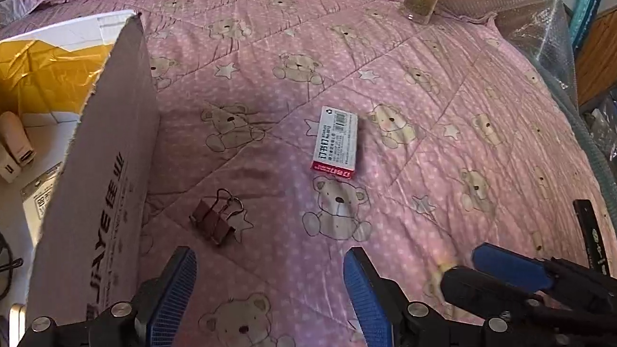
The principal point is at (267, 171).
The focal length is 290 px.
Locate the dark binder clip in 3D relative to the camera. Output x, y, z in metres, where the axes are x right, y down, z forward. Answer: -0.040, 0.033, 0.213
